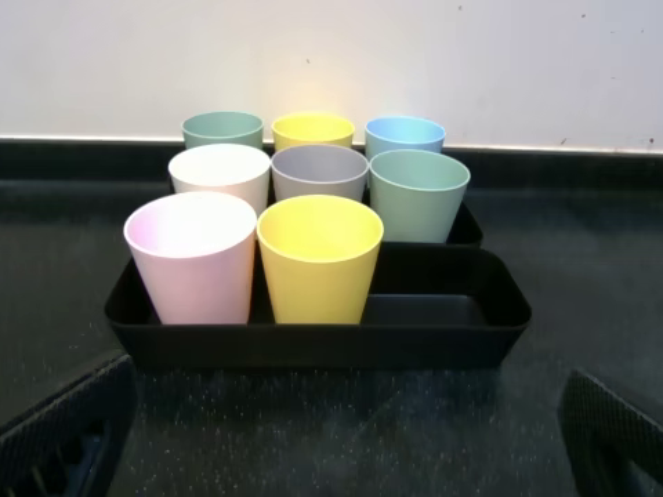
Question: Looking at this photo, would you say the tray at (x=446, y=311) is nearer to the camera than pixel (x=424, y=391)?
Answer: No.

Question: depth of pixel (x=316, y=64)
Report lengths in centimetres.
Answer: Pixel (x=316, y=64) sits 43.6 centimetres from the camera.

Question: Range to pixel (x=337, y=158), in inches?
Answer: The distance from the camera to pixel (x=337, y=158) is 14.4 inches.

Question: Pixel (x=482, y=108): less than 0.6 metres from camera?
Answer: Yes.

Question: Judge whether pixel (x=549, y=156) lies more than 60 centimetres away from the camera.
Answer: No.

